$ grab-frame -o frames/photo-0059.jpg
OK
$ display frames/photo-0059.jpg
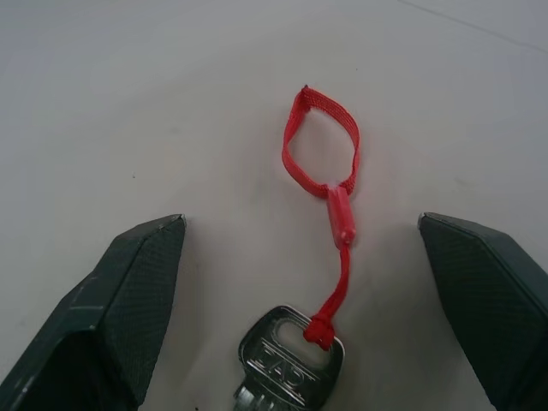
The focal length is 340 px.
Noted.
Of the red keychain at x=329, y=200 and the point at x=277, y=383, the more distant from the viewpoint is the red keychain at x=329, y=200.
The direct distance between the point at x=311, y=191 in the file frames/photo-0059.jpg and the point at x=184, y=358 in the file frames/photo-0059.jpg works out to 6.1 centimeters.
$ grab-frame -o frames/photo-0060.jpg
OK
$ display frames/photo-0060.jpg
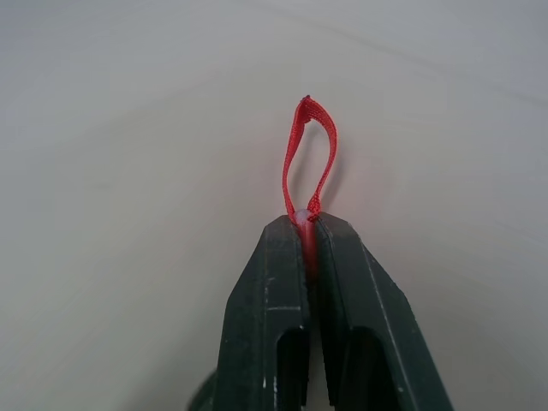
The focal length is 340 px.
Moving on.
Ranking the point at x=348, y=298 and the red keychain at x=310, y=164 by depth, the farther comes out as the red keychain at x=310, y=164.
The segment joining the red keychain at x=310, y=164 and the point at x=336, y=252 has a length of 4.9 centimeters.
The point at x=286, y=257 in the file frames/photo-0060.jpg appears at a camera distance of 7.1 centimeters.
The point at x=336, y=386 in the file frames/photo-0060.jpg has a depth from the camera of 6.7 centimeters.
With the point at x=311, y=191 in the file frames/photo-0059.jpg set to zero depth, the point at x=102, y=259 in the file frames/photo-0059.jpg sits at -3.9 centimeters.
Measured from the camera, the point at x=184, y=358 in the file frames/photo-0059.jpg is 8.7 centimeters away.
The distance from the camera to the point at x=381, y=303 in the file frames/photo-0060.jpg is 6.1 centimeters.
